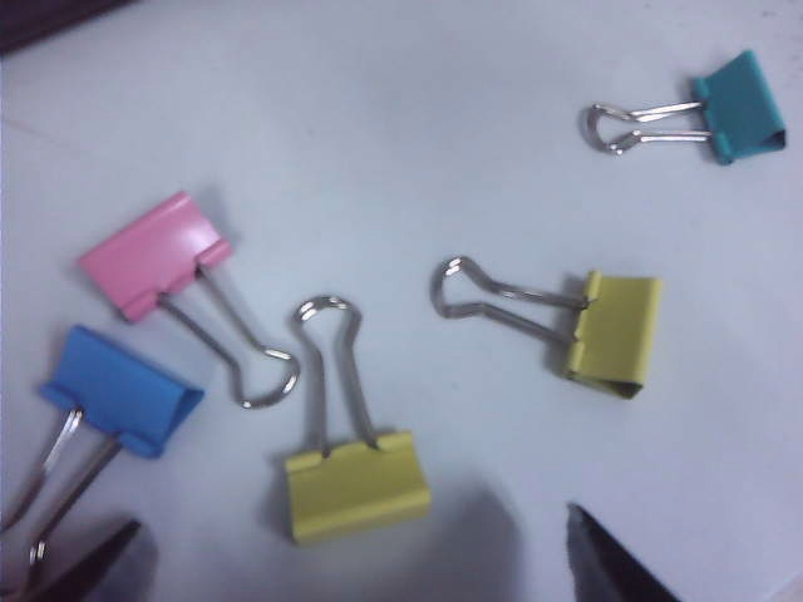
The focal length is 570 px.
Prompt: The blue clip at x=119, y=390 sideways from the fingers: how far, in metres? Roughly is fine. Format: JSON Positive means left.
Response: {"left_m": 0.05}

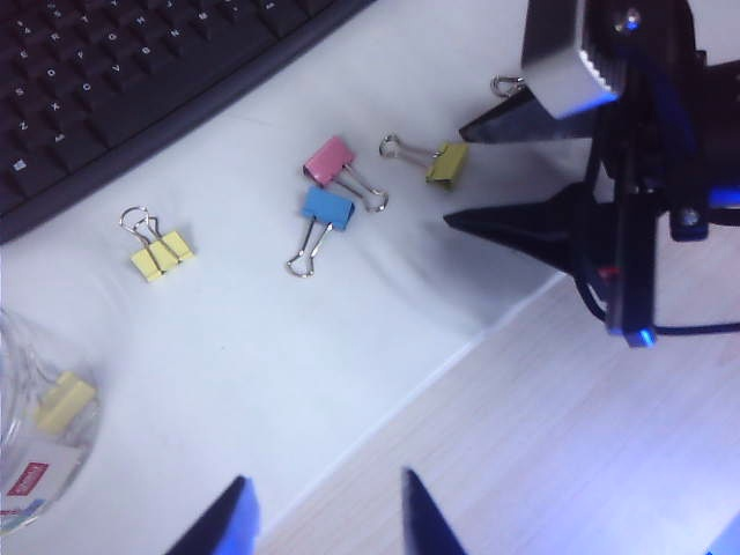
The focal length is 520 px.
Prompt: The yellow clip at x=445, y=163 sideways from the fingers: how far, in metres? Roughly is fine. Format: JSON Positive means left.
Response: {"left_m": -0.04}

